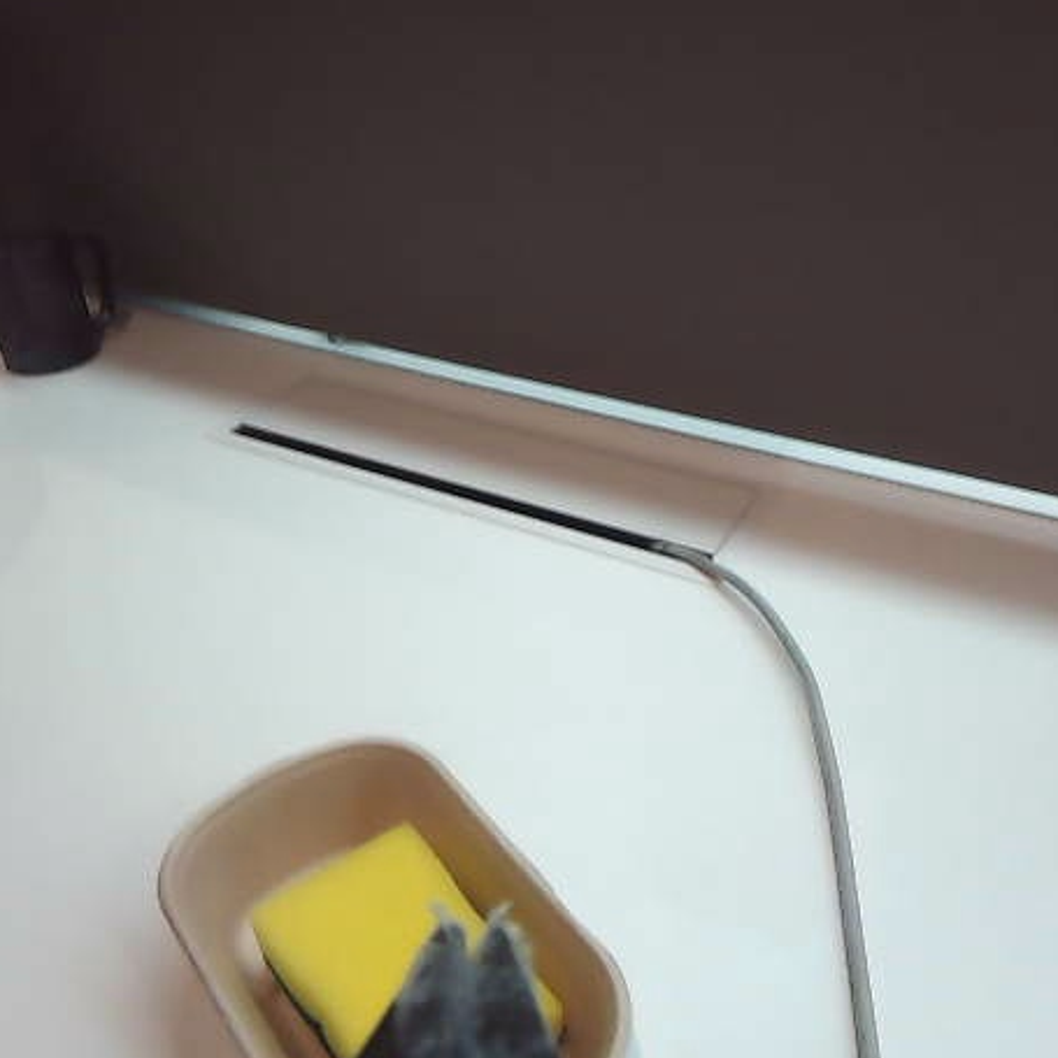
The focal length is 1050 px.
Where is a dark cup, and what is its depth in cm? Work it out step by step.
Pixel: (43, 282)
Edge pixels: (32, 234), (58, 369)
Size in pixels = √((58 - 32)² + (369 - 234)²) = 137 px
Actual size ≈ 10.3 cm
Depth = focal length · actual size / size in pixels = 1050 · 10.3 / 137 = 78.9 cm
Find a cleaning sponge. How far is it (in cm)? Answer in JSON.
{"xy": [342, 931], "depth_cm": 38.3}
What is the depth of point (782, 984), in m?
0.397
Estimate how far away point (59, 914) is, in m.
0.438
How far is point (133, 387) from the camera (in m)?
0.844
